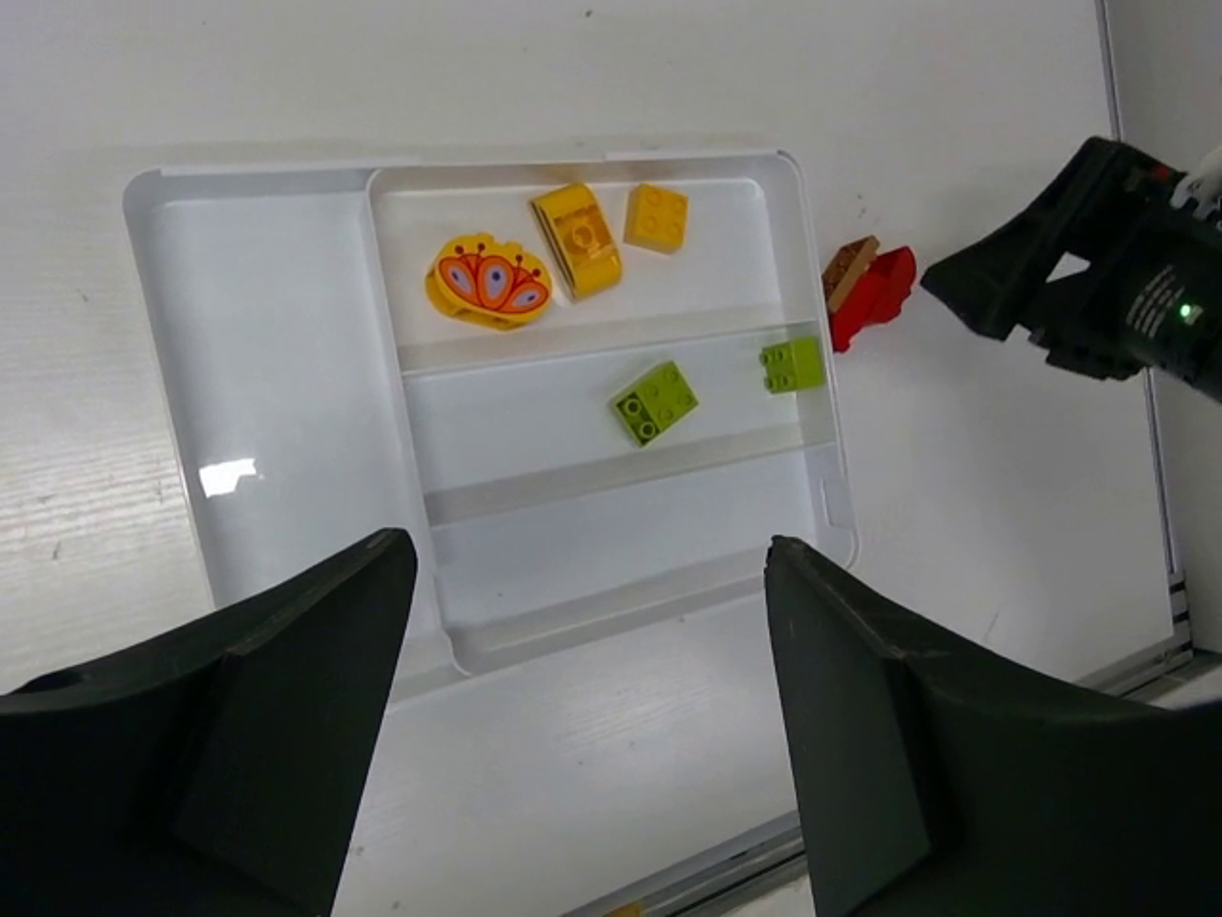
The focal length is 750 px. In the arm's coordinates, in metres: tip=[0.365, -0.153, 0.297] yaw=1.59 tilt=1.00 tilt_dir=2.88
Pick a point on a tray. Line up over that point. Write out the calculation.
Tray: pixel (337, 409)
Where the gripper would land: (392, 521)
Gap right in the image ≈ -0.031 m
Gap up in the image ≈ 0.058 m
Image right, in the arm's axes = (cos(yaw), sin(yaw)) = (cos(1.59), sin(1.59)) = (-0.019, 1.000)
Image up, in the arm's axes = (-sin(yaw), cos(yaw)) = (-1.000, -0.019)
Move = gap right × image right + gap up × image up = -0.031 × (-0.019, 1.000) + 0.058 × (-1.000, -0.019) = (-0.057, -0.032) m
Goal = tip + move = (0.365, -0.153) + (-0.057, -0.032) = (0.308, -0.185) m
Length of the move = √((-0.057)² + (-0.032)²) = 0.065 m
Already lined up (within 0.02 m)? 0.065 ≥ 0.02, so no
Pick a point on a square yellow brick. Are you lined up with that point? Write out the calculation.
Square yellow brick: pixel (655, 224)
Where the gripper would land: (392, 521)
Gap right in the image ≈ 0.140 m
Gap up in the image ≈ 0.175 m
Image right, in the arm's axes = (cos(yaw), sin(yaw)) = (cos(1.59), sin(1.59)) = (-0.019, 1.000)
Image up, in the arm's axes = (-sin(yaw), cos(yaw)) = (-1.000, -0.019)
Move = gap right × image right + gap up × image up = 0.140 × (-0.019, 1.000) + 0.175 × (-1.000, -0.019) = (-0.178, 0.137) m
Goal = tip + move = (0.365, -0.153) + (-0.178, 0.137) = (0.187, -0.016) m
Length of the move = √((-0.178)² + 0.137²) = 0.225 m
Lined up (within 0.02 m)? 0.225 ≥ 0.02, so no
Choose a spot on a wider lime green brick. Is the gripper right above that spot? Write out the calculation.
Wider lime green brick: pixel (659, 400)
Where the gripper would land: (392, 521)
Gap right in the image ≈ 0.146 m
Gap up in the image ≈ 0.072 m
Image right, in the arm's axes = (cos(yaw), sin(yaw)) = (cos(1.59), sin(1.59)) = (-0.019, 1.000)
Image up, in the arm's axes = (-sin(yaw), cos(yaw)) = (-1.000, -0.019)
Move = gap right × image right + gap up × image up = 0.146 × (-0.019, 1.000) + 0.072 × (-1.000, -0.019) = (-0.075, 0.145) m
Goal = tip + move = (0.365, -0.153) + (-0.075, 0.145) = (0.290, -0.008) m
Length of the move = √((-0.075)² + 0.145²) = 0.163 m
Lined up (within 0.02 m)? 0.163 ≥ 0.02, so no
